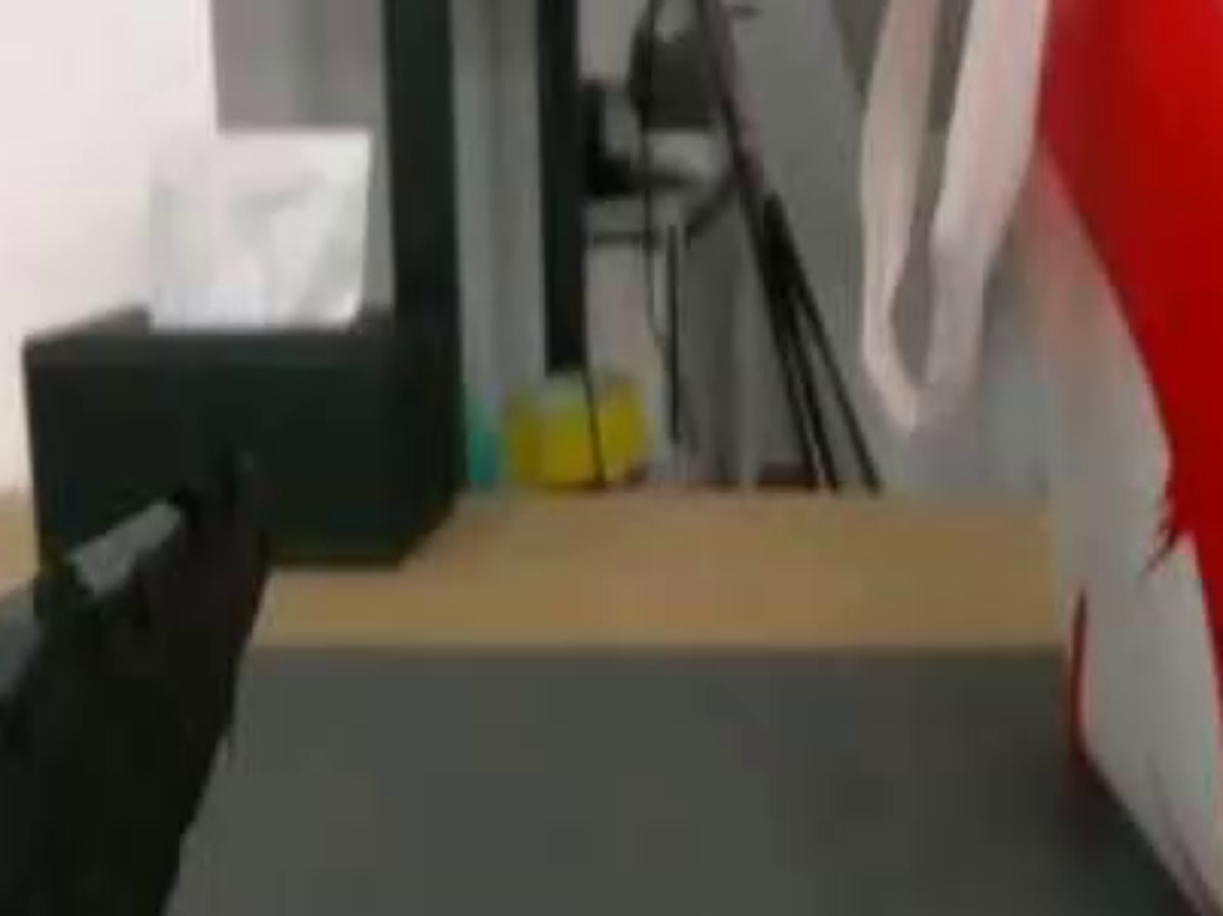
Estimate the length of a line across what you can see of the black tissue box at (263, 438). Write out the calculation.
Physical size ≈ 22.7 cm
Edges: (30, 435), (459, 441)
Size in pixels = sqrt((459 - 30)^2 + (441 - 435)^2) = 429 px
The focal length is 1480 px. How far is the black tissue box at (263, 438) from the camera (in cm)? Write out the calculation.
Depth = focal length * physical size / size in pixels = 1480 * 22.7 / 429 = 78.3 cm
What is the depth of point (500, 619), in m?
0.709
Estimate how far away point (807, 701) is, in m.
0.609
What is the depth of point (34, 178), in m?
0.926
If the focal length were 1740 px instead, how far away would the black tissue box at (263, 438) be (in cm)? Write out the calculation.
Depth = focal length * physical size / size in pixels = 1740 * 22.7 / 429 = 92.1 cm
